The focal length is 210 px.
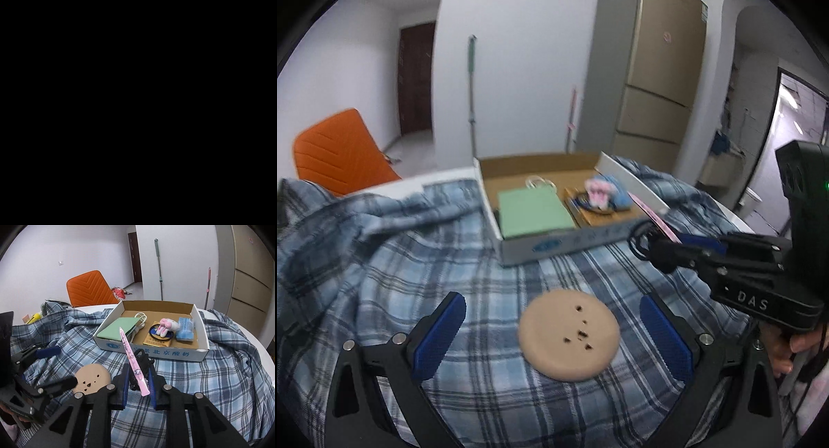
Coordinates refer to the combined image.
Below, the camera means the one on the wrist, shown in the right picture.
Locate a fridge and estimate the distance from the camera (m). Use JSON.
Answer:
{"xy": [664, 76], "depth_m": 0.741}

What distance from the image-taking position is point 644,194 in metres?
0.315

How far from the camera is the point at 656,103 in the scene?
0.848 metres

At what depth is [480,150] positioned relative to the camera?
1.245m

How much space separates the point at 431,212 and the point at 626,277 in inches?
9.56

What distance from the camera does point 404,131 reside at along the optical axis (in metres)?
2.813

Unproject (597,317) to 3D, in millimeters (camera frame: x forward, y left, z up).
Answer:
(162, -37, -71)

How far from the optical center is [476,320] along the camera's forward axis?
0.523ft

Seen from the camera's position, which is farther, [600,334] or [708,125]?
[708,125]

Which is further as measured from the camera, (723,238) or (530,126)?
(530,126)

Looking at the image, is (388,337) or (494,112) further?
(494,112)

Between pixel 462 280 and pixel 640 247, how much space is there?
17.1 centimetres

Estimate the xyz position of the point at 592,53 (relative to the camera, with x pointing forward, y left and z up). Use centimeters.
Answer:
(95.1, -25.0, 112.3)

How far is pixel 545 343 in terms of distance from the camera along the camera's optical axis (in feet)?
0.464

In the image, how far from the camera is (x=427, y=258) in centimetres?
20.3

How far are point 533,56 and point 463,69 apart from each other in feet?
1.362

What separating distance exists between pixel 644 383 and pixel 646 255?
11.5 cm

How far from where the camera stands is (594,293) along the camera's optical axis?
0.653 feet
